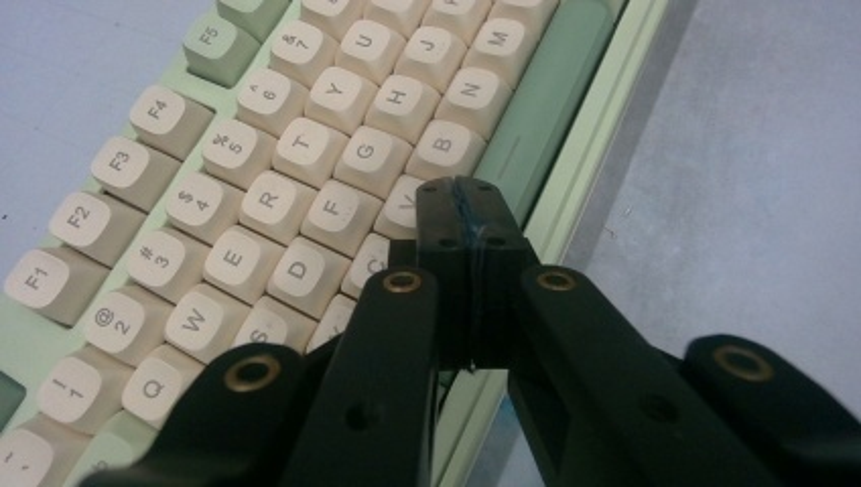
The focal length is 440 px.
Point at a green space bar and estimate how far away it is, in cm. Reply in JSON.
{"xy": [520, 151], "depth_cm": 11.6}
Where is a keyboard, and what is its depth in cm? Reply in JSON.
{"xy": [323, 102], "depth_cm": 12.8}
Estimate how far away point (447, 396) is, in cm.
10.6
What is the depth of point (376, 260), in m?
0.112
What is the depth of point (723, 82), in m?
0.142
